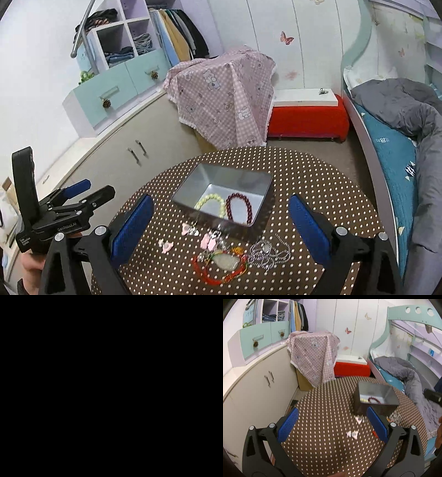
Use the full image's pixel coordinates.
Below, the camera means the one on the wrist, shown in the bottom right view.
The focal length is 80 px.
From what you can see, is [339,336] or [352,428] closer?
[352,428]

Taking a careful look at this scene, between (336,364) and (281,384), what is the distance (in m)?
0.914

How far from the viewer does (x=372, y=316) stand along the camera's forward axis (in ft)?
3.524

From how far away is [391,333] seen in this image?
1.202m

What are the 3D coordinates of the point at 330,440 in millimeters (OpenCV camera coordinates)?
(-6, 143, 178)

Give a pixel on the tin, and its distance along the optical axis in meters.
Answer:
(375,394), 0.301 meters

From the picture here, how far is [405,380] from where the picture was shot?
0.891m

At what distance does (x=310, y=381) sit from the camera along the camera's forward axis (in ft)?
3.573

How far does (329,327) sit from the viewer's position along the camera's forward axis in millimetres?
1297

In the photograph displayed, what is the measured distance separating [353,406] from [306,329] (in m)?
1.404

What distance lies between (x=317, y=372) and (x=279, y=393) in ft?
1.654

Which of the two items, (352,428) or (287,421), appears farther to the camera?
(352,428)

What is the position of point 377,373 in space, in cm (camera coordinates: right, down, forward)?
(70.6, -15.6, 119.4)

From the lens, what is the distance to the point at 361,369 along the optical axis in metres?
1.418

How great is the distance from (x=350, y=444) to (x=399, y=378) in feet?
4.066

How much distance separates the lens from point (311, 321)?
3.776 ft

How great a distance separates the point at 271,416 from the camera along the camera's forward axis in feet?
1.932

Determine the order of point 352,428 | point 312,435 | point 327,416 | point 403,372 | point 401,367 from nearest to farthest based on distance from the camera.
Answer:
point 312,435 < point 352,428 < point 327,416 < point 403,372 < point 401,367
